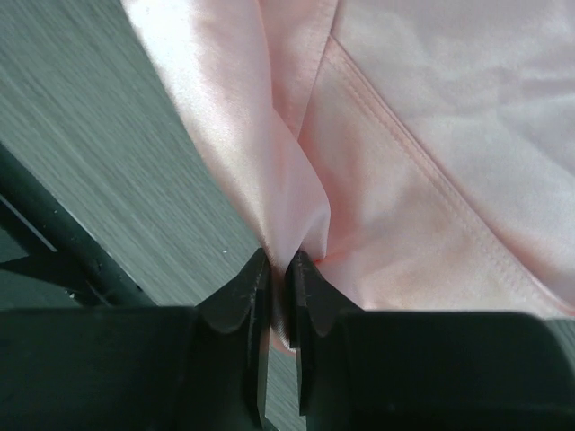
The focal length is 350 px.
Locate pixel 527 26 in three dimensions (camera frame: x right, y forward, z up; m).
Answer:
(0.086, 0.126, 0.068)

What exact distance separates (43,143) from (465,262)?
21.1 cm

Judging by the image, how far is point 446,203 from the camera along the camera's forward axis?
15.5cm

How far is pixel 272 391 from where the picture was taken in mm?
216

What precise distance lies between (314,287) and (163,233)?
0.110 metres

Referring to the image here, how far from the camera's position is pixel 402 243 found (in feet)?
0.540

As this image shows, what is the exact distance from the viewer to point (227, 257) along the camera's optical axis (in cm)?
18.2

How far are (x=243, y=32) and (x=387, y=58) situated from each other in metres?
0.056

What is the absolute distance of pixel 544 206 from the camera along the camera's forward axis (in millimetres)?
150

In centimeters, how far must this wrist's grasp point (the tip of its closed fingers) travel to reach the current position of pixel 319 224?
2.1

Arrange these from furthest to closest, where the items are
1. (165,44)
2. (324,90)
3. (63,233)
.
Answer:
(63,233)
(324,90)
(165,44)

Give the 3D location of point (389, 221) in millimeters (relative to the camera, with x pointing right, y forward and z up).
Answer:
(46, 162, -3)

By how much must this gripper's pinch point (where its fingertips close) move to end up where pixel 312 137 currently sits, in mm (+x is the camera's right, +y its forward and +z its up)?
(13, 2, 51)

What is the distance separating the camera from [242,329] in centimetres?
6.3

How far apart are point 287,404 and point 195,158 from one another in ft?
0.529

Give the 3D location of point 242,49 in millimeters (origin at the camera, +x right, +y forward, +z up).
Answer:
(-17, 125, 59)

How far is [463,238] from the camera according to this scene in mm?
160

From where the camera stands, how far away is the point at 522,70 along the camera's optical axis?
0.132 meters

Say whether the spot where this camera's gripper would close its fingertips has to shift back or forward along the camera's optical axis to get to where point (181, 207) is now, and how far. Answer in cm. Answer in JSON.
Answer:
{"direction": "forward", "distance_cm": 2.5}

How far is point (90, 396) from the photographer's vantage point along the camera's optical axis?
29mm

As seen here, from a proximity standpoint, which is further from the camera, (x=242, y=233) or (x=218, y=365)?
(x=242, y=233)

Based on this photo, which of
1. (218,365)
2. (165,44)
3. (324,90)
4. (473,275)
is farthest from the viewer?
(473,275)

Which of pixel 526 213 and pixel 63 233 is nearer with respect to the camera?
pixel 526 213

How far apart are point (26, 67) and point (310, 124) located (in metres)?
0.131

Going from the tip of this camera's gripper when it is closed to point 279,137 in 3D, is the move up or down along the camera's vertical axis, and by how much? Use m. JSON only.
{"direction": "up", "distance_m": 0.048}

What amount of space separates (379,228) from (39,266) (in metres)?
0.188

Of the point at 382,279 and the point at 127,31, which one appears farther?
the point at 382,279
